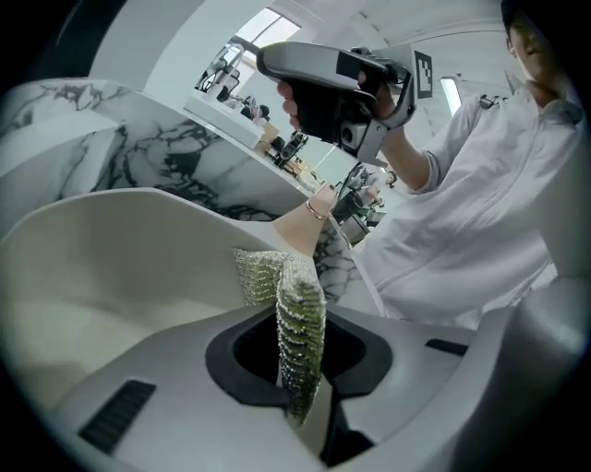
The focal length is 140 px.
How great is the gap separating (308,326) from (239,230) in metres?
0.086

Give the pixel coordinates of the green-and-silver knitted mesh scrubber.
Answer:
[277,277]

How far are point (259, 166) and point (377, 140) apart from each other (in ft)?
0.476

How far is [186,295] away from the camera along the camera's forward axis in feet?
0.343

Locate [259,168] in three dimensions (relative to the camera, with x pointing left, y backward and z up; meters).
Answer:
(0.045, -0.169, 0.085)

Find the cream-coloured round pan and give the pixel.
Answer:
(119, 277)

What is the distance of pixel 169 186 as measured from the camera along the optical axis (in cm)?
15.6

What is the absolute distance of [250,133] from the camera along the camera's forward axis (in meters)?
0.415

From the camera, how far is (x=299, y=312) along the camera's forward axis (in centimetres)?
7.2

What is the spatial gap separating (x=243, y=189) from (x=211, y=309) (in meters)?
0.152

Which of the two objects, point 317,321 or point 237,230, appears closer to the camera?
point 317,321

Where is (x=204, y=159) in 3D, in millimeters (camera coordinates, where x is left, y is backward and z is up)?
(112, -147, 94)

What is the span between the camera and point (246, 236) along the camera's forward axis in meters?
0.113

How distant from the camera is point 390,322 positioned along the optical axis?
0.215 feet

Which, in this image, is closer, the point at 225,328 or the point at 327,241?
the point at 225,328

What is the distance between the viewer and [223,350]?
49 mm

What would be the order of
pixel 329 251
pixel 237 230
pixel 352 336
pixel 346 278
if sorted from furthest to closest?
pixel 329 251 → pixel 346 278 → pixel 237 230 → pixel 352 336

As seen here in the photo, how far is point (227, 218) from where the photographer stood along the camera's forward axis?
0.108 m

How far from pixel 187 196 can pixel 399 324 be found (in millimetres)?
265
